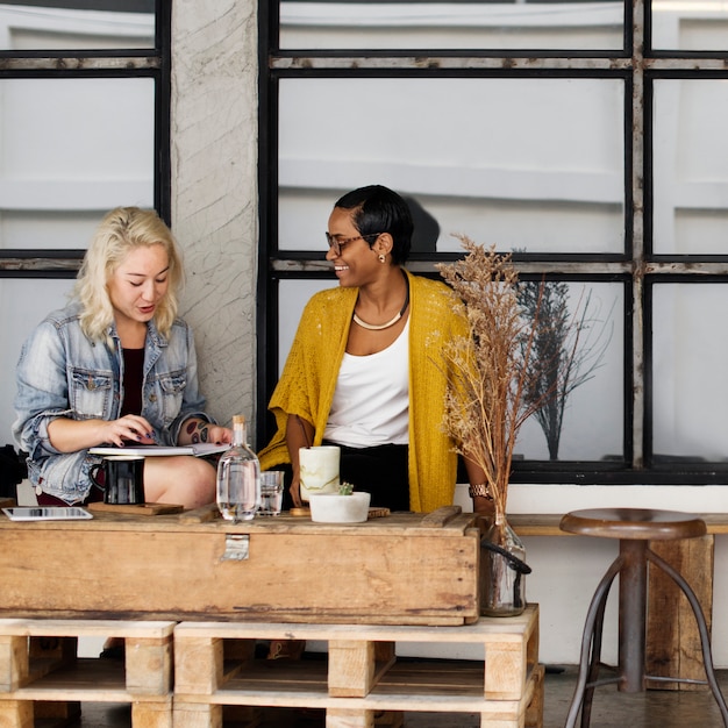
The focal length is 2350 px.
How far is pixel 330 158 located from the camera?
8555 mm

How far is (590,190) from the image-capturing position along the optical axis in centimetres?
846

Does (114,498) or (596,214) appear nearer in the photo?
(114,498)

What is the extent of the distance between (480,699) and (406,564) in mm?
377

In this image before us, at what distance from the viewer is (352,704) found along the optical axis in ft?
18.5

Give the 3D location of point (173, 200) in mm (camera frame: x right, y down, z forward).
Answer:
(-680, -584, 8397)

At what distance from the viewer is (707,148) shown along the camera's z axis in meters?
8.40

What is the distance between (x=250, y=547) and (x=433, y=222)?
2.88 m

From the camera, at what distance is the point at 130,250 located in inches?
281

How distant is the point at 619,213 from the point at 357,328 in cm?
122

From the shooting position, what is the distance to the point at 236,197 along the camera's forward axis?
8.35 metres

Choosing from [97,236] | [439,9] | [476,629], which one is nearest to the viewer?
[476,629]

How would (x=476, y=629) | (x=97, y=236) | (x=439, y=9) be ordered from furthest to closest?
(x=439, y=9) → (x=97, y=236) → (x=476, y=629)

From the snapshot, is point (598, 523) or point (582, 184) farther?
point (582, 184)

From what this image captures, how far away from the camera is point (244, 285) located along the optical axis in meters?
8.36

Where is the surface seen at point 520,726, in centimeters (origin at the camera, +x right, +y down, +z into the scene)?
(37, 86, 561)

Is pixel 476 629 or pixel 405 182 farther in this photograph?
pixel 405 182

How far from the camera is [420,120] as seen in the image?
8495mm

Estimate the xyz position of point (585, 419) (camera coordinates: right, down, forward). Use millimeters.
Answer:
(800, 199, 8480)

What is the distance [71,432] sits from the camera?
267 inches

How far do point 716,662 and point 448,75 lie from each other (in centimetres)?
231

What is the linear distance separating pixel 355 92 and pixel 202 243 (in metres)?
0.80

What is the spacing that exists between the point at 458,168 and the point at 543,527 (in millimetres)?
1448
